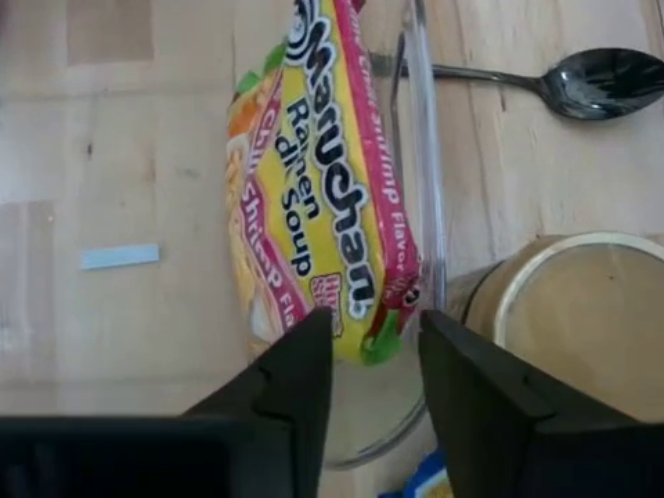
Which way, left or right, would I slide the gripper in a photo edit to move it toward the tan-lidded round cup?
right
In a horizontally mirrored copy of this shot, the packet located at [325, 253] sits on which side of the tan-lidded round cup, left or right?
right
